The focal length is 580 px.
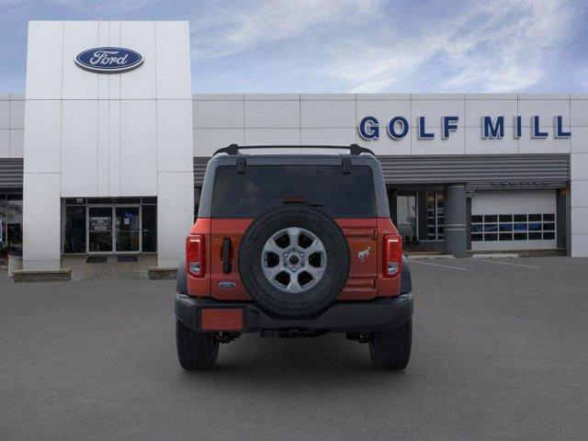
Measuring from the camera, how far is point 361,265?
4980 mm

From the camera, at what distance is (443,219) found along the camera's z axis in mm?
29578

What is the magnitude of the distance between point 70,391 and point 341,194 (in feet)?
9.67

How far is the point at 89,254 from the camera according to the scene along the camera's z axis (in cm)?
2695

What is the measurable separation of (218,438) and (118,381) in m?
1.86

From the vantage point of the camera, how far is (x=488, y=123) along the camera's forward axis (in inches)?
1035

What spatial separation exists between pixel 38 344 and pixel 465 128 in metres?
22.7

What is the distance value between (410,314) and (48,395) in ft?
10.5

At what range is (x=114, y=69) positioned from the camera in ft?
56.4

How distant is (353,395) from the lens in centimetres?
493

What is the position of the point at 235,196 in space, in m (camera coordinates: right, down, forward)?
(-0.52, -0.22, 5.19)

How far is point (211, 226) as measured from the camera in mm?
4988

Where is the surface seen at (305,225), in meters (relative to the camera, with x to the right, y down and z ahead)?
(0.09, 0.04, 4.67)

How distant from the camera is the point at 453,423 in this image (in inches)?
167

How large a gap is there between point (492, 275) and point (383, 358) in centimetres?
1208

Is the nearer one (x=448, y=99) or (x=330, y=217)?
(x=330, y=217)

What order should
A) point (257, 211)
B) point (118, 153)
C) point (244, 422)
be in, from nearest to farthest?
point (244, 422) → point (257, 211) → point (118, 153)

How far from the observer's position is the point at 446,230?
27016 mm

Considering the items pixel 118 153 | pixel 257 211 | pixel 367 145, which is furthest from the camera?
pixel 367 145

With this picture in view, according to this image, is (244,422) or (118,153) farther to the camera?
(118,153)

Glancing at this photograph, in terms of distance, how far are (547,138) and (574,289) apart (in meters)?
15.7

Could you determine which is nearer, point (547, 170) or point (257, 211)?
point (257, 211)

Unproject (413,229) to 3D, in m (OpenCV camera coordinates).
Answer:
(6.24, 0.45, 30.42)
